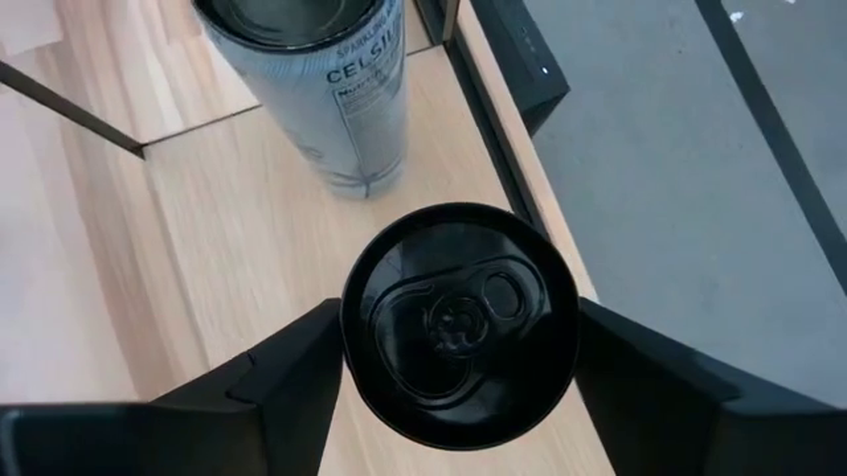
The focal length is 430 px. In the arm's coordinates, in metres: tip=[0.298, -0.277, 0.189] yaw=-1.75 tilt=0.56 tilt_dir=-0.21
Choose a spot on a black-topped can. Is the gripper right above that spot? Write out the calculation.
Black-topped can: at (461, 321)
Where the gripper would land: (461, 313)
Gap right in the image ≈ -0.002 m
Gap up in the image ≈ -0.002 m
Image right, in the arm's axes = (cos(yaw), sin(yaw)) = (cos(-1.75), sin(-1.75)) = (-0.178, -0.984)
Image up, in the arm's axes = (-sin(yaw), cos(yaw)) = (0.984, -0.178)
Move = gap right × image right + gap up × image up = -0.002 × (-0.178, -0.984) + (-0.002) × (0.984, -0.178) = (-0.002, 0.002) m
Goal = tip + move = (0.298, -0.277) + (-0.002, 0.002) = (0.296, -0.275) m
Length of the move = √((-0.002)² + 0.002²) = 0.003 m
Lined up (within 0.02 m)? 0.003 < 0.02, so yes
